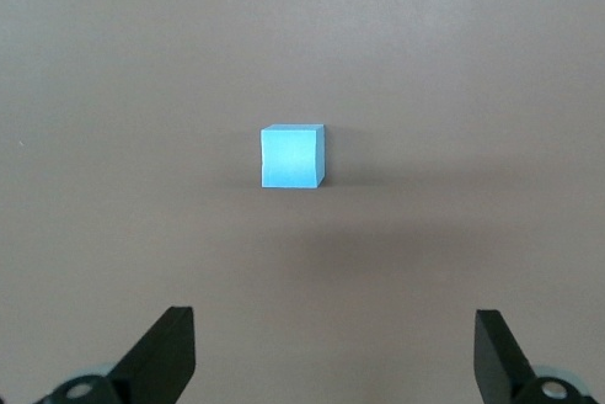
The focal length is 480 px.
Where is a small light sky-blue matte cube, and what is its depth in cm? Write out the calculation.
Position in the image: (293, 148)
Edge pixels: (292, 125), (292, 187)
Size in pixels = 187 - 125 = 62 px
Physical size ≈ 6.6 cm
Depth = focal length × physical size / size in pixels = 480 × 6.6 / 62 = 51.1 cm
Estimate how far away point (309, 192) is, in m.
0.559
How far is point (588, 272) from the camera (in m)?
0.558
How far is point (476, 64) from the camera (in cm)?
52.7
